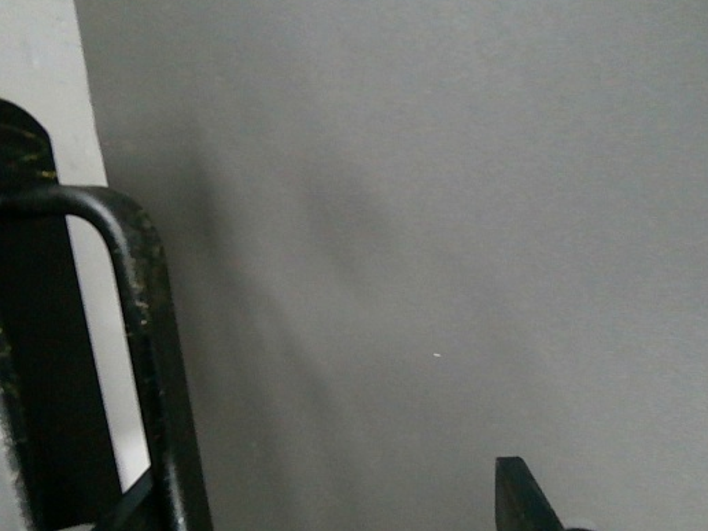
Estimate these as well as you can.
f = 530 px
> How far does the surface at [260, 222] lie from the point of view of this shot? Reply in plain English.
Looks like 28.0 centimeters.
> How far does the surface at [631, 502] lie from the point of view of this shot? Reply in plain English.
Looks like 26.1 centimeters.
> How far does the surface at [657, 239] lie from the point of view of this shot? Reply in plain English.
Looks like 24.4 centimeters.
